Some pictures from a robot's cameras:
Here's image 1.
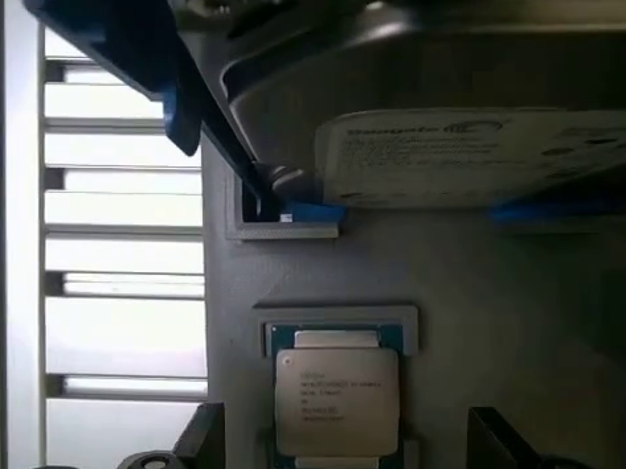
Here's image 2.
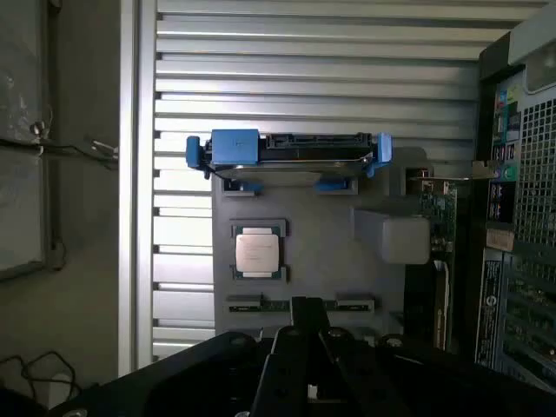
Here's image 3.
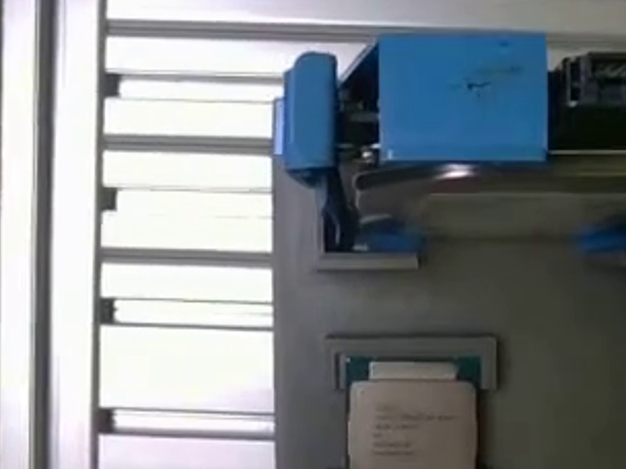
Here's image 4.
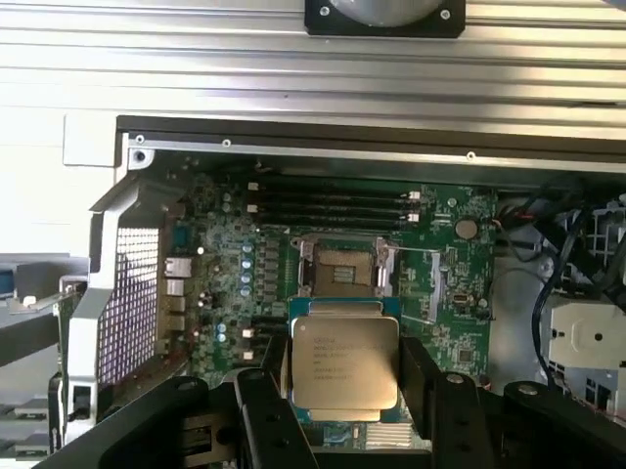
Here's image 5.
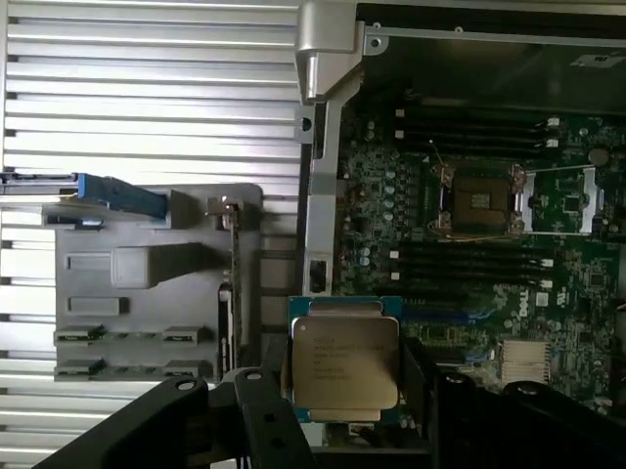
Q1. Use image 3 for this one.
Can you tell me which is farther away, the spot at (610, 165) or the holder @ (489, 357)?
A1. holder @ (489, 357)

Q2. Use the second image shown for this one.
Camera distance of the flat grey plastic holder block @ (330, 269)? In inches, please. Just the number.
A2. 13.8

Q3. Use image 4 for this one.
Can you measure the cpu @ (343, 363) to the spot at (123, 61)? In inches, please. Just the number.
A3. 15.8

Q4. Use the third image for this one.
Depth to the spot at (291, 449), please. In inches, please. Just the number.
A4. 11.0

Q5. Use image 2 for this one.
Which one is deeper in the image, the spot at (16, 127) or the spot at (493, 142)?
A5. spot at (16, 127)

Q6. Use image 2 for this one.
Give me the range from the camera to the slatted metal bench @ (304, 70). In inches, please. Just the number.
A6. 13.8

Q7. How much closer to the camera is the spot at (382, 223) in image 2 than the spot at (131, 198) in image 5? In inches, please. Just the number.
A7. 3.4

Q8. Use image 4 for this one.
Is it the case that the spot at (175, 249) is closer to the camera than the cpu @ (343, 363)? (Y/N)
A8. N

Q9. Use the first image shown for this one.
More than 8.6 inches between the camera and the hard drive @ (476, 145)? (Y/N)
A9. N

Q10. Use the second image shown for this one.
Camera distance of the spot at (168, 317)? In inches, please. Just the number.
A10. 14.4

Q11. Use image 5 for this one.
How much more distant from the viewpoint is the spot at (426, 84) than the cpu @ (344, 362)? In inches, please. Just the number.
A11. 7.6

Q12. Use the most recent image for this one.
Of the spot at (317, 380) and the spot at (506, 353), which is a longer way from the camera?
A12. spot at (506, 353)

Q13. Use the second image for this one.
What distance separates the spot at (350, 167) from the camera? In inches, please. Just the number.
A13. 8.3

